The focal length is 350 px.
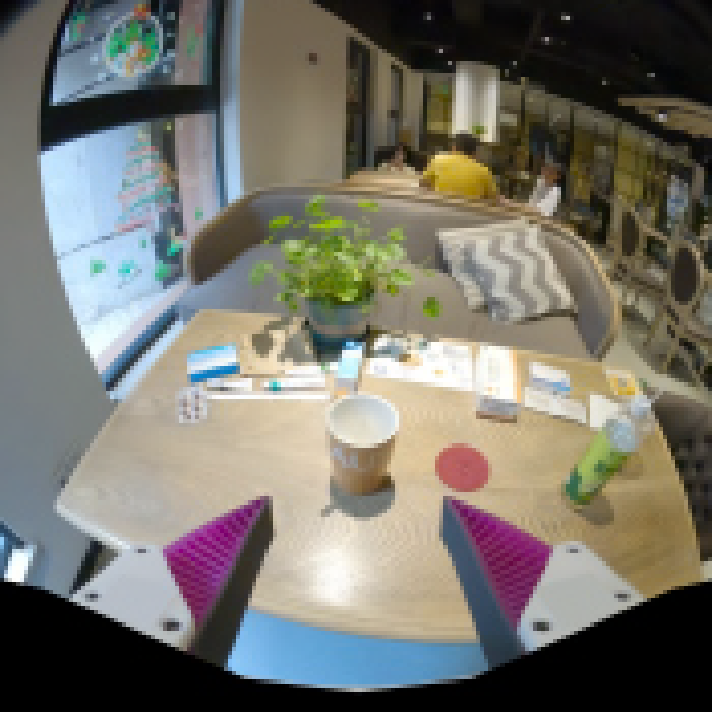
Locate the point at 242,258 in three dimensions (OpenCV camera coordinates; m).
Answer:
(-0.541, -0.467, 1.589)

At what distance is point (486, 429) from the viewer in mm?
588

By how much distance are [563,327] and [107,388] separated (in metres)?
1.844

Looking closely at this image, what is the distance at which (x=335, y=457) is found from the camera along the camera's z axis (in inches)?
17.24

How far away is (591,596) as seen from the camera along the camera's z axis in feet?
0.195

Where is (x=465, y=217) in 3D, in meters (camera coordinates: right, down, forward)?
(0.500, -0.639, 1.493)

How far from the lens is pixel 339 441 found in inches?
15.82

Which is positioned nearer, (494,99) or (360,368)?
(360,368)

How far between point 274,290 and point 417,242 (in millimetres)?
709

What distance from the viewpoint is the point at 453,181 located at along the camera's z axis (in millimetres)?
2104

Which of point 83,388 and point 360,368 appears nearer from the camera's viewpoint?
point 360,368

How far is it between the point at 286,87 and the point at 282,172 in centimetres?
64.9

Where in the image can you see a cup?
[364,437]

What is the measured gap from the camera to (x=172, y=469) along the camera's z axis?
0.492 metres

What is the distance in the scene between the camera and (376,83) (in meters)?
3.540

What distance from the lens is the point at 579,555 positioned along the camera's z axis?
81mm

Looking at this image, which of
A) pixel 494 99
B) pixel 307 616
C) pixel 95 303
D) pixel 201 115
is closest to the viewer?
pixel 307 616

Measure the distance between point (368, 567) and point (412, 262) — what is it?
1.453 meters
